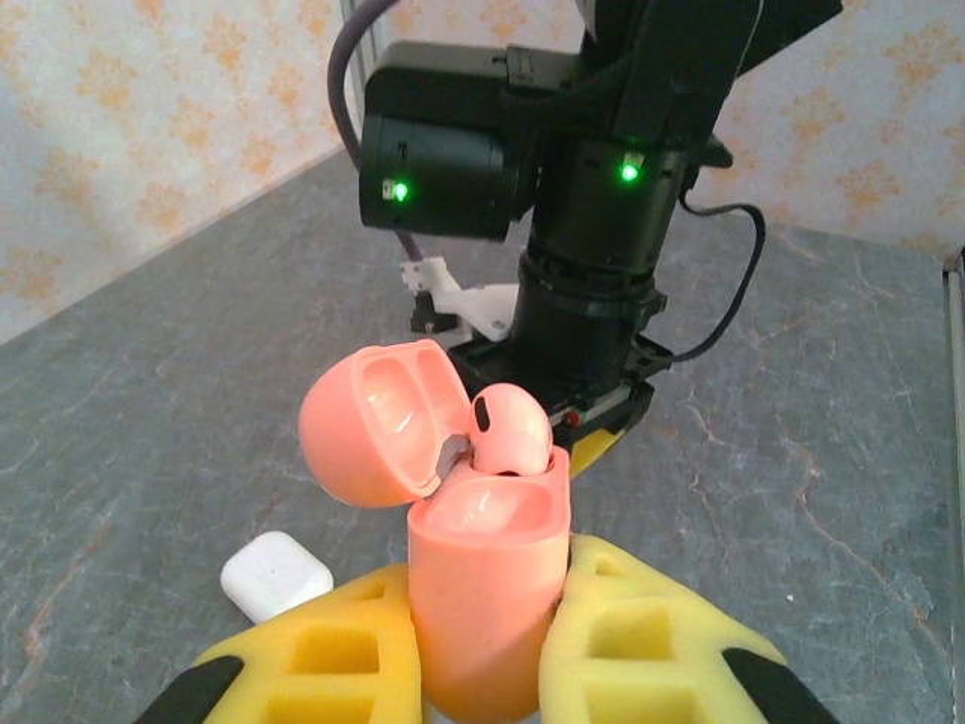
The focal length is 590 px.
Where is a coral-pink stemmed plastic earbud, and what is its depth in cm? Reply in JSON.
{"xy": [510, 433], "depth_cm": 10.2}
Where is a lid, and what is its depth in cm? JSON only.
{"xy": [356, 460], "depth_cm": 7.2}
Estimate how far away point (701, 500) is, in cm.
37.1
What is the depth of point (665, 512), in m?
0.365
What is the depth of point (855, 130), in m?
0.585
